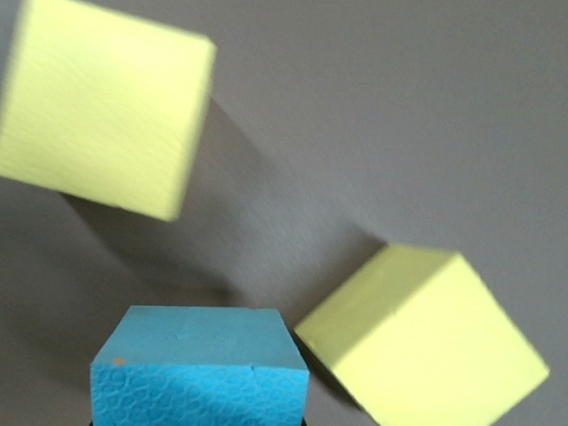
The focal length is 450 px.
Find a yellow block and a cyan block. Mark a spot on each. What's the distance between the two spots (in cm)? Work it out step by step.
Yellow block: pixel (418, 340), depth ~ 15.7 cm
Cyan block: pixel (198, 388), depth ~ 11.6 cm
Offset across the image ~ 7.4 cm
Depth offset = 15.7 - 11.6 = 4.1 cm
Distance = sqrt(offset across the image**2 + depth offset**2) = sqrt(7.4**2 + 4.1**2) = 8.5 cm
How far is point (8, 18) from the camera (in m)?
0.197
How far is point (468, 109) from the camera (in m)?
0.214
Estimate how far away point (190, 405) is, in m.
0.116
